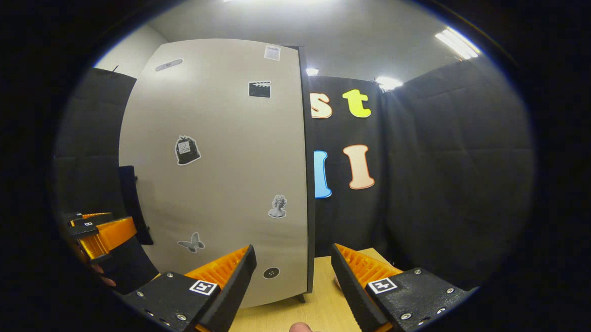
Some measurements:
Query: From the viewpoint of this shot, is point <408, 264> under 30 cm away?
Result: No
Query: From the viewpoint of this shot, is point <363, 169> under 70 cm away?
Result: No
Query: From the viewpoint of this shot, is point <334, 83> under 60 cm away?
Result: No
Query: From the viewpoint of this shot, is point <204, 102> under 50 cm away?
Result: Yes
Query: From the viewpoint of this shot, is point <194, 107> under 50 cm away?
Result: Yes
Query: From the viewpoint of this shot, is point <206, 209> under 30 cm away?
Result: Yes
